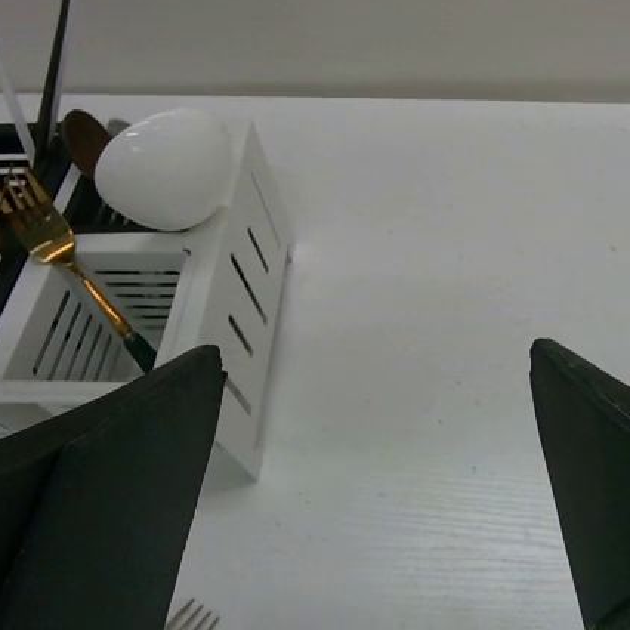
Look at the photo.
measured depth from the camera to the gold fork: 30cm
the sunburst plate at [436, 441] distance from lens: not in view
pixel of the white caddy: [237, 262]
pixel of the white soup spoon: [164, 164]
